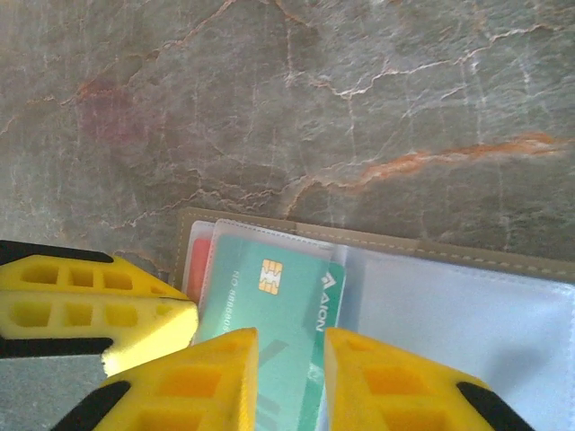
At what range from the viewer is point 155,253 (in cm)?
17.0

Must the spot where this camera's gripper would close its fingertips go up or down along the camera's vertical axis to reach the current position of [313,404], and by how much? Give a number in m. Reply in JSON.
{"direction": "down", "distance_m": 0.025}

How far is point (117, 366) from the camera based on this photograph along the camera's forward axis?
102mm

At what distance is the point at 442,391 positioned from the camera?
2.40 inches

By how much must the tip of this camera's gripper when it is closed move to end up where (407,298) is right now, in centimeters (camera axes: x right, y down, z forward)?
(3.4, -1.0, 0.9)

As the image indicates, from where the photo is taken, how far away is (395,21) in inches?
4.49

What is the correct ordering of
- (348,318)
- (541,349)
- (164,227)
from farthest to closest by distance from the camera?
(164,227), (348,318), (541,349)

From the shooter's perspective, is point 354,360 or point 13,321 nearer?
point 354,360

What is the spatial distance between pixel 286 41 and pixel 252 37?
0.018 m

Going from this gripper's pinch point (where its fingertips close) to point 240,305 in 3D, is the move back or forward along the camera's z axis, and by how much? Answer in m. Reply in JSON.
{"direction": "forward", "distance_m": 0.034}

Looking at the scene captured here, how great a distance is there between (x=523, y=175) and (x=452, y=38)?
4.6 centimetres

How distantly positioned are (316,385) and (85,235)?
163 millimetres

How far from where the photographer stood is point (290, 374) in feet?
0.376

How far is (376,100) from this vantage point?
116mm

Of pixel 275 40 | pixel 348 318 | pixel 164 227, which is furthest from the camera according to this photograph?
pixel 164 227

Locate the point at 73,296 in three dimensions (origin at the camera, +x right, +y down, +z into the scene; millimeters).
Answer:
(-70, 27, 112)

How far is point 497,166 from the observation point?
0.097m

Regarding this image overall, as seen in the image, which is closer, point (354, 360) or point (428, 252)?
point (354, 360)

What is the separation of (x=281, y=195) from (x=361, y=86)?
48 millimetres

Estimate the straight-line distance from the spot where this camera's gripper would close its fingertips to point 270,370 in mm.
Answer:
32

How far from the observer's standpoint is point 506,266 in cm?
9.5

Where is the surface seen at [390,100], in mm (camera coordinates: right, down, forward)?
(32, -37, 114)

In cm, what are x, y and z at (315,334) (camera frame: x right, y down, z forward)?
(0.8, 3.9, 11.1)

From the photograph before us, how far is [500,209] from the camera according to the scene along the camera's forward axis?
0.096 meters

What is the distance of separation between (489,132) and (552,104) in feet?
0.051

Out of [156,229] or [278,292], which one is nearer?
[278,292]

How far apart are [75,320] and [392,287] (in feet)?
0.324
